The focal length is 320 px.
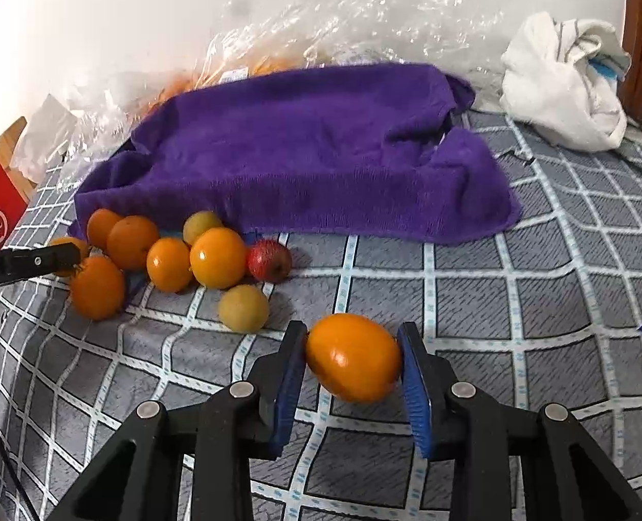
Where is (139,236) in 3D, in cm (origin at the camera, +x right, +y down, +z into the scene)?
(-12.3, -1.5, 18.8)

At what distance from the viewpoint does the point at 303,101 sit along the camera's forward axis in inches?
12.26

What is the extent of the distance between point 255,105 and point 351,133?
0.147m

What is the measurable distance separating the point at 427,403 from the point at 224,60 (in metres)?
0.495

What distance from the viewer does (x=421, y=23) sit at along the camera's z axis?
12.15 inches

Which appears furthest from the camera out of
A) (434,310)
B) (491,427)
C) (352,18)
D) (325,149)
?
(352,18)

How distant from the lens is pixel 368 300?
152 millimetres

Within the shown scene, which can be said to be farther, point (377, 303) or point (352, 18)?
point (352, 18)

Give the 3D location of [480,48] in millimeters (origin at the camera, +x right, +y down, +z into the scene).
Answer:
(198, -273, 298)

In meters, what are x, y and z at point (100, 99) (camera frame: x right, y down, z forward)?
(-0.372, -0.255, 0.374)

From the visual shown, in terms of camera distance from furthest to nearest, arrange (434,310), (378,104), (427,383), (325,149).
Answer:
(378,104)
(325,149)
(434,310)
(427,383)

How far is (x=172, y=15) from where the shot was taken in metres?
0.384

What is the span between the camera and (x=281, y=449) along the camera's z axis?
67 mm

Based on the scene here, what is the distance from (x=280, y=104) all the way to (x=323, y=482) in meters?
0.342

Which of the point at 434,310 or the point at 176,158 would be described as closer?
the point at 434,310

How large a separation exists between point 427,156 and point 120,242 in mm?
220

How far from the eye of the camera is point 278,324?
153mm

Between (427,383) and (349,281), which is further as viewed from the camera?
(349,281)

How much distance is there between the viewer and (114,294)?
0.171 meters

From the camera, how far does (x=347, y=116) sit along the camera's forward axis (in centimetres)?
27.3

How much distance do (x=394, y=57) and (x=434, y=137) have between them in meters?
0.171

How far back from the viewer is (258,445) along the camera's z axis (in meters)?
0.065

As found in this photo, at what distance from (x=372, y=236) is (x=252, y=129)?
0.191 m
